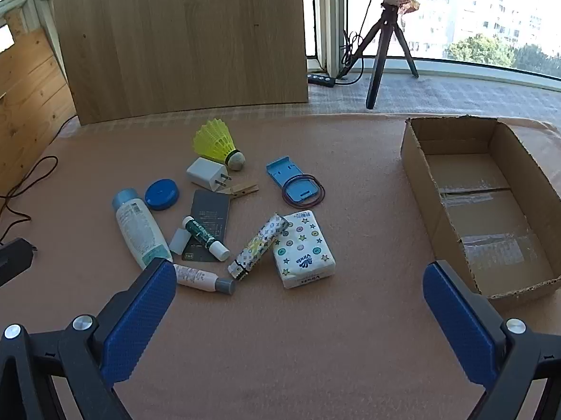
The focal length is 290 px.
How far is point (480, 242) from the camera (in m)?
0.291
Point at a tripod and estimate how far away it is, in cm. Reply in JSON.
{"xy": [388, 23], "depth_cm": 46.3}
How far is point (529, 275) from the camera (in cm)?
24.7
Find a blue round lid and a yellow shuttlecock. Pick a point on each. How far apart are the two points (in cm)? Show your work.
Blue round lid: pixel (163, 192), depth ≈ 37.1 cm
Yellow shuttlecock: pixel (213, 143), depth ≈ 40.1 cm
Difference across the image ≈ 9.5 cm
Depth difference = 40.1 - 37.1 = 3.0 cm
Total distance = √(difference across the image² + depth difference²) = √(9.5² + 3.0²) = 10.0 cm
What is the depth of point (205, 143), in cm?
40.3
